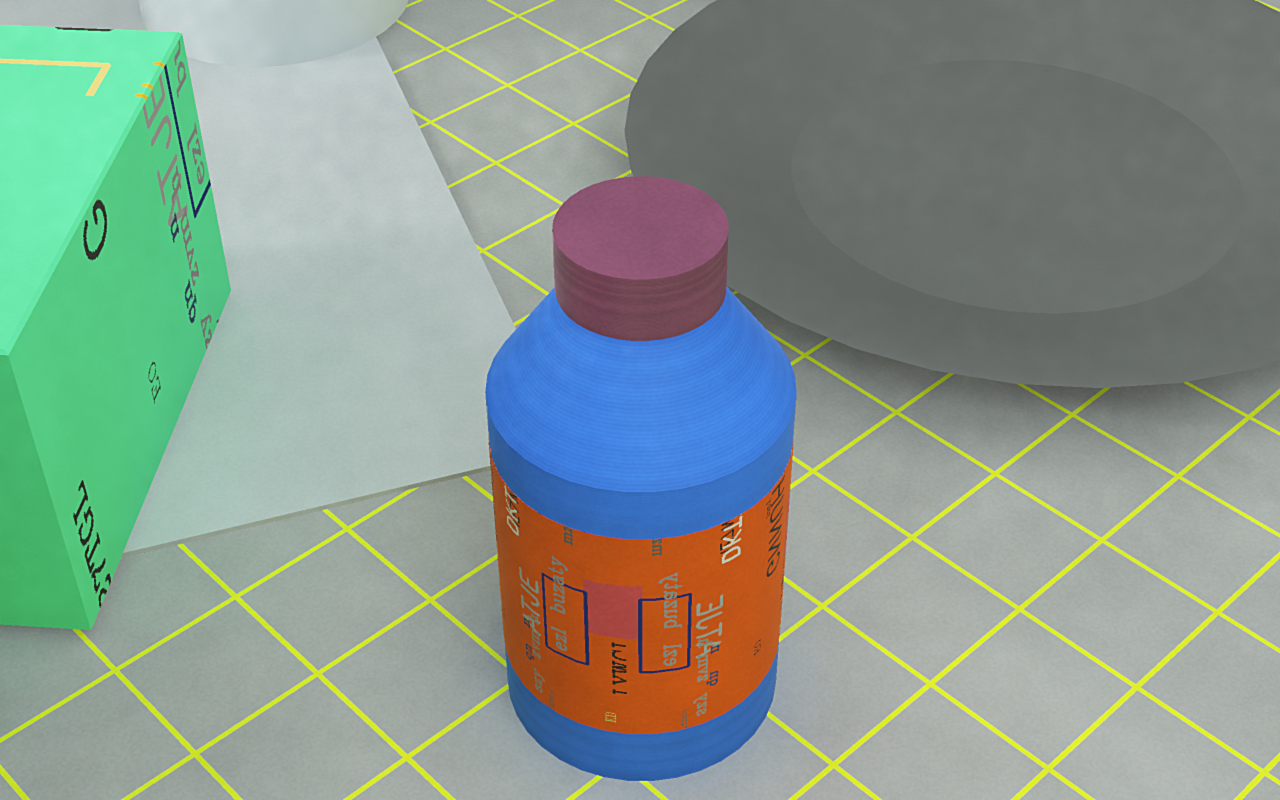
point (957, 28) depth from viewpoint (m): 0.571
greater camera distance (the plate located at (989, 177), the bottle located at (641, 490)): plate
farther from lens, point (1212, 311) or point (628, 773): point (1212, 311)
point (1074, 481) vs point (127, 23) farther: point (127, 23)
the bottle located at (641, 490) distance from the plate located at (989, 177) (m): 0.242
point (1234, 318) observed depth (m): 0.454
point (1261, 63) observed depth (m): 0.544
